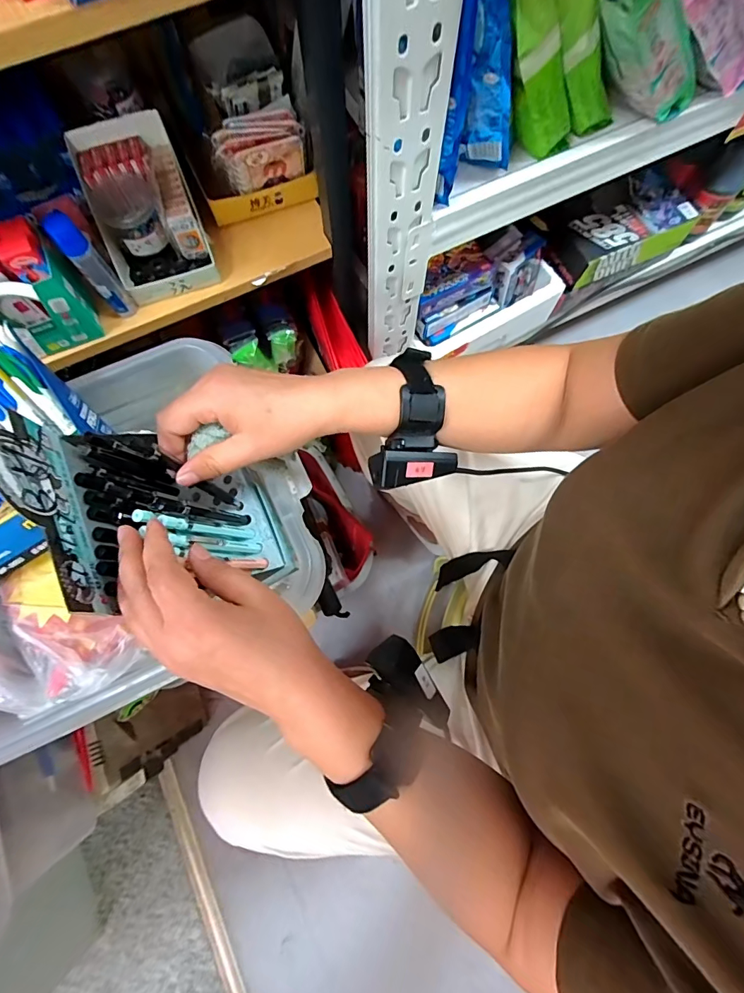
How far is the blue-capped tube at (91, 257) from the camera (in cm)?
48.1
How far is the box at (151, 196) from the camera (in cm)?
52.5
